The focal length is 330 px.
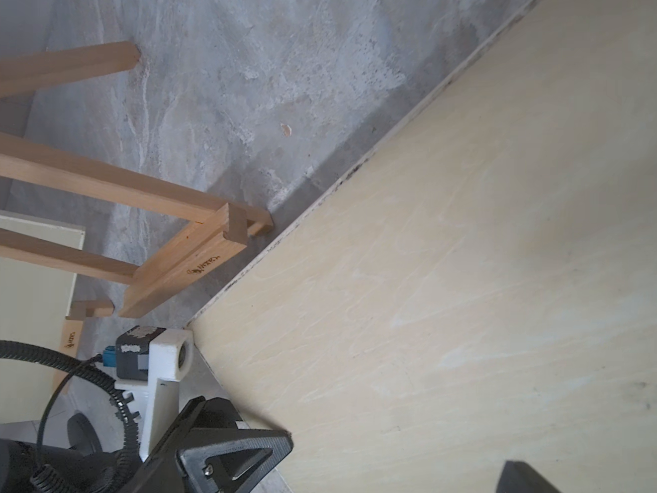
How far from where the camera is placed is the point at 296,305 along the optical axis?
10.15 inches

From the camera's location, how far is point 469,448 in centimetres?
20.2

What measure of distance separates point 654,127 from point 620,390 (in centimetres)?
11.4

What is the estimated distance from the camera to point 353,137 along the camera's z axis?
0.232 m

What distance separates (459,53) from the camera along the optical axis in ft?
0.621

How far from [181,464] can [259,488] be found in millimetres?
147

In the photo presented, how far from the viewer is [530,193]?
0.545ft

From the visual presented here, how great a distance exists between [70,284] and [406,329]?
1.307 feet

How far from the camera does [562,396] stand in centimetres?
17.0

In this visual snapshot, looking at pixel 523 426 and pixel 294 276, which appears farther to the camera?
pixel 294 276

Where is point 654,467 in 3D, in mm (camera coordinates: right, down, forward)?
(164, 103, 153)

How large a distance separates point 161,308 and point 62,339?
6.37 inches

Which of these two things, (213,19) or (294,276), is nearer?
(294,276)

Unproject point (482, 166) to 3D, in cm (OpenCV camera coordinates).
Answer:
(8.1, -3.8, 17.7)

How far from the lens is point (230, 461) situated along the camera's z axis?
279 millimetres

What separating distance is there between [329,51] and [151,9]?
0.668ft

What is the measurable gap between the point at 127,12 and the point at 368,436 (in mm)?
426

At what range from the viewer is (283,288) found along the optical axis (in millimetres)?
263

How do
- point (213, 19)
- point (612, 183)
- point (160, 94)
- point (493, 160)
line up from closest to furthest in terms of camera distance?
point (612, 183) → point (493, 160) → point (213, 19) → point (160, 94)

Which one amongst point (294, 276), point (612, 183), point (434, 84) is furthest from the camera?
point (294, 276)

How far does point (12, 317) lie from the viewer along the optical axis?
396 mm

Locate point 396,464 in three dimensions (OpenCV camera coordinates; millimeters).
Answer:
(51, 152, 233)

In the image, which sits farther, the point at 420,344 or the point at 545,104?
the point at 420,344
